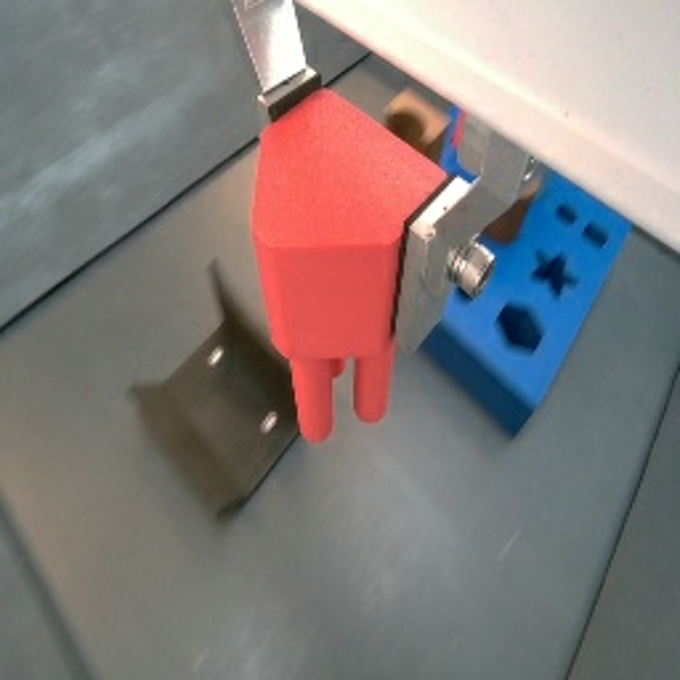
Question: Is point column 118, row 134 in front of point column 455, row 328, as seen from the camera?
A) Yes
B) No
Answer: B

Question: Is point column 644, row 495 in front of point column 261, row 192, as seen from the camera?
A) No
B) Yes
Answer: A

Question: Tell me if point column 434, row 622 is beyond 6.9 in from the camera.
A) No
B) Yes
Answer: B

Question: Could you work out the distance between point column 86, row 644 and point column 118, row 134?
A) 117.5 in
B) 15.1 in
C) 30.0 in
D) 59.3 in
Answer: B

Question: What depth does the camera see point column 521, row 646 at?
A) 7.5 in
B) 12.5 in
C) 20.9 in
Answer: B

